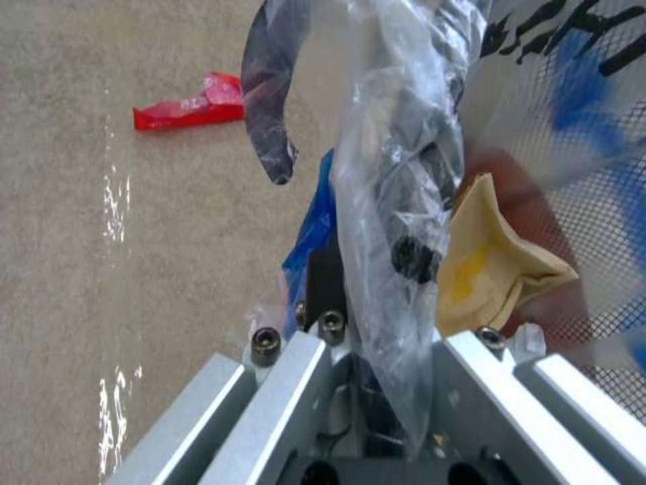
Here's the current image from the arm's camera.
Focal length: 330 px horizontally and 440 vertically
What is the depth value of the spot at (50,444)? Approx. 0.35 m
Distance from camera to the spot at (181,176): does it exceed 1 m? No
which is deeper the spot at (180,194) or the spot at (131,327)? The spot at (180,194)
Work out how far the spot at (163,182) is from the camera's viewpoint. Approx. 0.48 m
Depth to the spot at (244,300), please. Approx. 0.47 m
